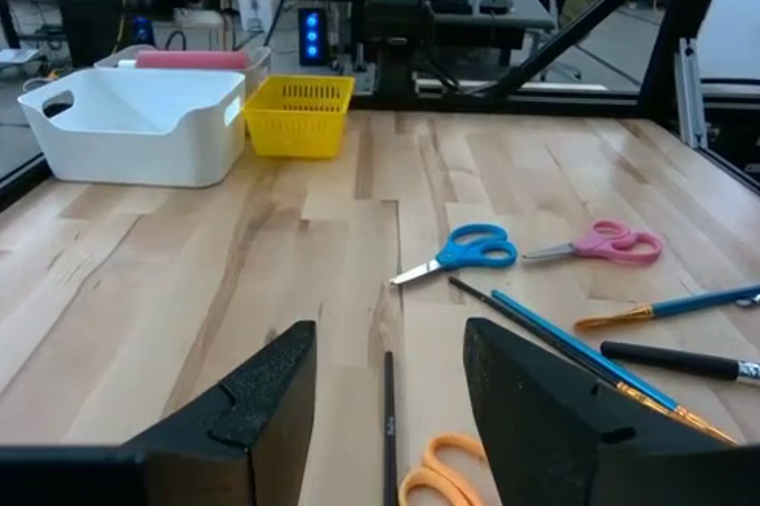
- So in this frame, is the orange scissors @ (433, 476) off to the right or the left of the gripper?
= right
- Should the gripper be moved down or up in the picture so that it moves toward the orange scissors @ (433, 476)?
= down
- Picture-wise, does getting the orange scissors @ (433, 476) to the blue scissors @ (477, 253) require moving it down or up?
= up
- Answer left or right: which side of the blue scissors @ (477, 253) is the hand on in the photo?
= left
